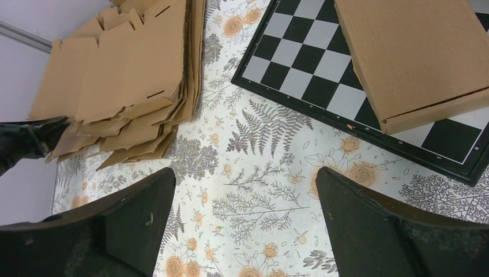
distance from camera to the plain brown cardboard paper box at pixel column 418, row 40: 22.0 centimetres.
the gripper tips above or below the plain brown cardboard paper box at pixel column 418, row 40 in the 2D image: Below.
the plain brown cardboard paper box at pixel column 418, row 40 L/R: Right.
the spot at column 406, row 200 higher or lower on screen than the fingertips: Lower.
